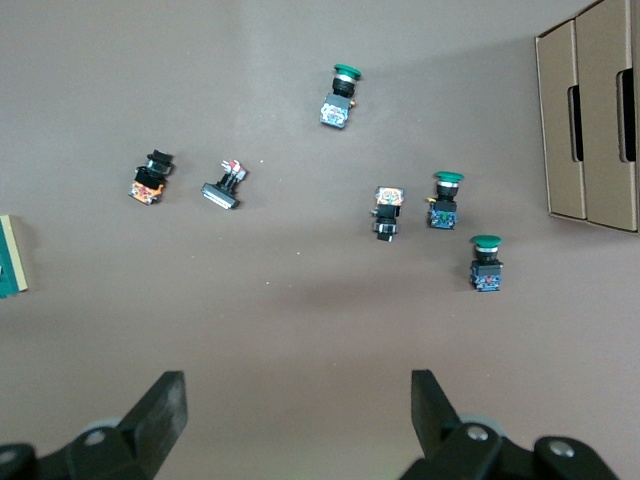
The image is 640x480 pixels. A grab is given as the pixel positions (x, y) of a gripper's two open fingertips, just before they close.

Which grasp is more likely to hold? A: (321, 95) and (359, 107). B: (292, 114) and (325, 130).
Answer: A

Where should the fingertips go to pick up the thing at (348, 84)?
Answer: [[321, 92], [361, 105]]

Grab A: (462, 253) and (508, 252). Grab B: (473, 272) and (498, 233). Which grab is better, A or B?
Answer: A

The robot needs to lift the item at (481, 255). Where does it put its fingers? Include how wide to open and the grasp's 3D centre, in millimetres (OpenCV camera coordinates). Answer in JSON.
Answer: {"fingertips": [[460, 265], [506, 259]], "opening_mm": 67, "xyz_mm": [239, 32, 574]}

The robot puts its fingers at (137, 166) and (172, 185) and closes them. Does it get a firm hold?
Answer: Yes

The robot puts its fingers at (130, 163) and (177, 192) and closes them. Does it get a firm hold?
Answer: Yes

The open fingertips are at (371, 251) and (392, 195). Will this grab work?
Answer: No

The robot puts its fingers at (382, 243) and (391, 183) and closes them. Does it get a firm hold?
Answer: Yes

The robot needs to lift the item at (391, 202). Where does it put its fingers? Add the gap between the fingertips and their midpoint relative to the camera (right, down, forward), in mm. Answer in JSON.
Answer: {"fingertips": [[365, 210], [404, 216]], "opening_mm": 58, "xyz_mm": [90, -41, 566]}

